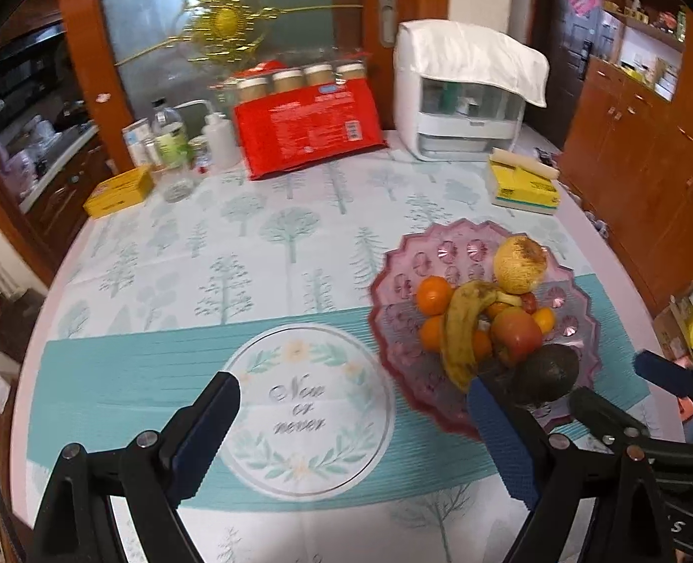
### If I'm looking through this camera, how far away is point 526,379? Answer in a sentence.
The picture puts point 526,379 at a depth of 9.8 inches.

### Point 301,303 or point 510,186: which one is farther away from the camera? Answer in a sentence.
Comparing point 301,303 with point 510,186, the object at greater depth is point 510,186.

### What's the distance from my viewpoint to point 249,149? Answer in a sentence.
In camera coordinates, point 249,149 has a depth of 20.6 inches.

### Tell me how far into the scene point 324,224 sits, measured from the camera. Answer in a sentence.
The camera depth at point 324,224 is 18.8 inches.

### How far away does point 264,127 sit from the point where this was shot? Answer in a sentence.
The z-distance from the camera to point 264,127 is 19.7 inches.

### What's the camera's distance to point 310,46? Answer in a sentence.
The estimated depth of point 310,46 from the camera is 21.7 inches.

